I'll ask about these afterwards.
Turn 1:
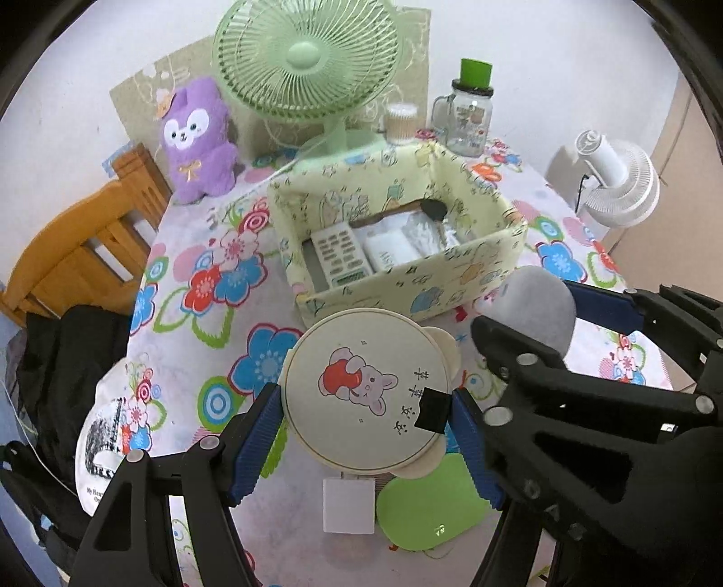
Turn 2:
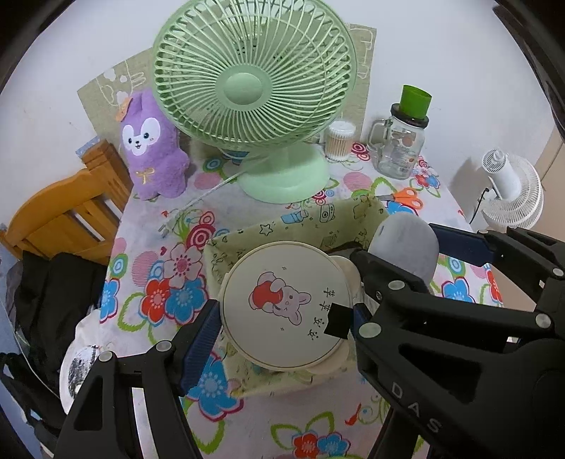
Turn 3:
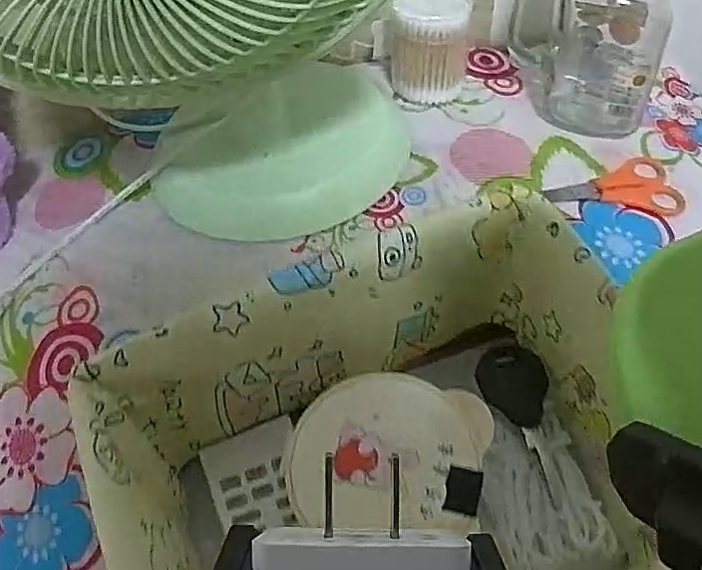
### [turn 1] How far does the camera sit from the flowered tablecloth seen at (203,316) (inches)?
11.3

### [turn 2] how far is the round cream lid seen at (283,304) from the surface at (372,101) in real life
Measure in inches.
18.6

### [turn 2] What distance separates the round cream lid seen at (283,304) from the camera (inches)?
4.5

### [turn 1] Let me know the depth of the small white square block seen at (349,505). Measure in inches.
6.8

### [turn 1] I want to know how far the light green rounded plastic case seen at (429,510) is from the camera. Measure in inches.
7.0

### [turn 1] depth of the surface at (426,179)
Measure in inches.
11.7

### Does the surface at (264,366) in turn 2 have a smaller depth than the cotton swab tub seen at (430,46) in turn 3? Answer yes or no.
yes

